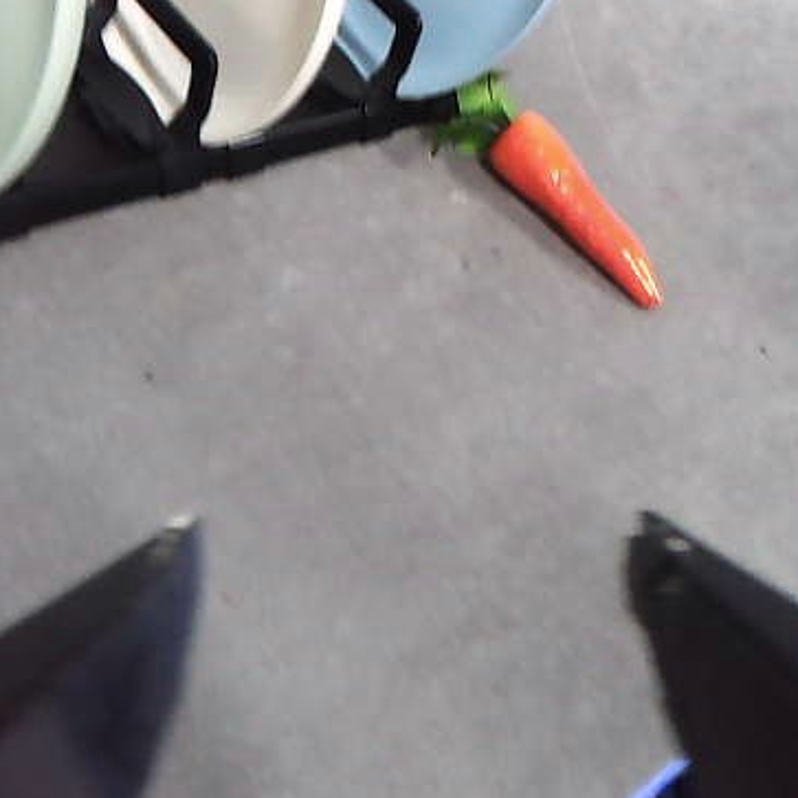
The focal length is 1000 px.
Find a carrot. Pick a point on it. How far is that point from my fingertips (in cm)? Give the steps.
Where the fingertips would meet: at (426, 586), depth ~ 12.3 cm
Carrot: at (526, 152), depth ~ 59.5 cm
Ahead = object depth - fingertip depth = 59.5 - 12.3 = 47.2 cm
Right of the fingertips ~ 6.3 cm
Down from the fingertips ~ -14.5 cm
Straight-line distance = sqrt(ahead**2 + right**2 + down**2) = sqrt(47.2**2 + 6.3**2 + (-14.5)**2) = 49.8 cm
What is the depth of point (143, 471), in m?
0.413
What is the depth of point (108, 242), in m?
0.493
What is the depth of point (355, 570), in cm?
41.0
